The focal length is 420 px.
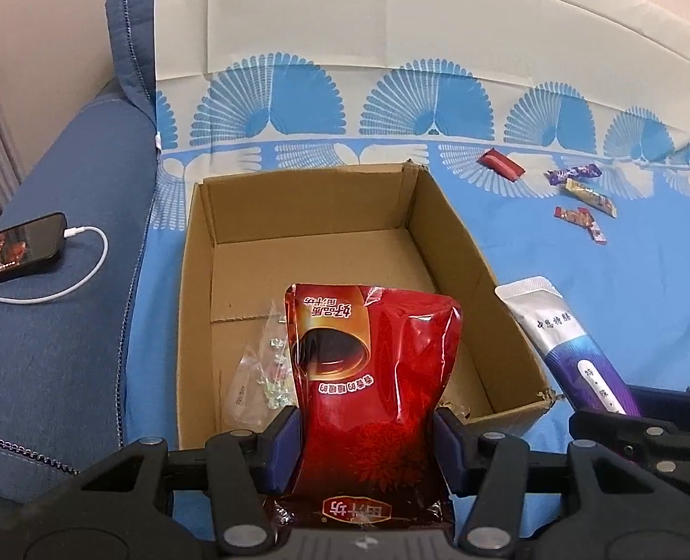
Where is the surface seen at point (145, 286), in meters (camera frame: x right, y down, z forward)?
(-0.268, 0.005, 0.513)

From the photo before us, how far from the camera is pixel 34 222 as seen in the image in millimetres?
350

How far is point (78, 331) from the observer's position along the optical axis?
0.33m

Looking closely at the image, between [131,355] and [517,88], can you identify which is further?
[517,88]

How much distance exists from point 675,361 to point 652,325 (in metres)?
0.07

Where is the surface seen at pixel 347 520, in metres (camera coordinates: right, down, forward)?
(0.000, 0.085, 0.130)

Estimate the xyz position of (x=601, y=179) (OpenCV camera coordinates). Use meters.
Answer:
(0.550, -0.230, 0.758)

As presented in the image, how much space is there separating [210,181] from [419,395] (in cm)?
40.5

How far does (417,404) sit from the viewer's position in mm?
147

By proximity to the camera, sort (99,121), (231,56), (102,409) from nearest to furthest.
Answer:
(102,409) < (99,121) < (231,56)

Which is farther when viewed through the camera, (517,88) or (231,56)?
(517,88)

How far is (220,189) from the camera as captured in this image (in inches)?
18.82

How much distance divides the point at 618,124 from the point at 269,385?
3.235 feet

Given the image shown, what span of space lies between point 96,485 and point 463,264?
40.5cm

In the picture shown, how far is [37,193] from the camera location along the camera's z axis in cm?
41.2

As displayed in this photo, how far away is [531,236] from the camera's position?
0.62 m

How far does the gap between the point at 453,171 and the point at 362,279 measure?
13.71 inches

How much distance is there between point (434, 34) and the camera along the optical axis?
0.66 meters

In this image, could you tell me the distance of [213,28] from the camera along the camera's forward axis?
0.59m

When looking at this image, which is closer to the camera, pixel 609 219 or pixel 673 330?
pixel 673 330

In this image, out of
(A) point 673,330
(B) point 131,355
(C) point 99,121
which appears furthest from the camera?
(C) point 99,121

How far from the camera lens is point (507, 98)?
29.09 inches

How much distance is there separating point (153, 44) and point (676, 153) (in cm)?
128.4
